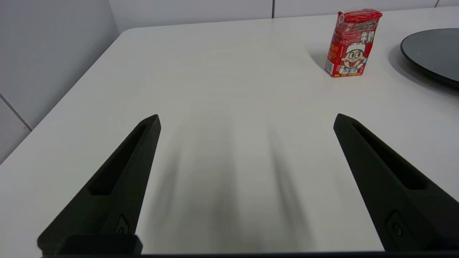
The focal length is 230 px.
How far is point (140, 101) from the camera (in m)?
0.332
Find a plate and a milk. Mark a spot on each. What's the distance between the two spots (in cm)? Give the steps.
Plate: at (434, 53), depth ~ 37.2 cm
Milk: at (352, 43), depth ~ 31.9 cm
Offset in the image plane ~ 16.0 cm
Depth offset = 37.2 - 31.9 = 5.3 cm
Distance = sqrt(offset in the image plane**2 + depth offset**2) = sqrt(16.0**2 + 5.3**2) = 16.9 cm
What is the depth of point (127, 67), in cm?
41.9
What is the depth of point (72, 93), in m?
0.361
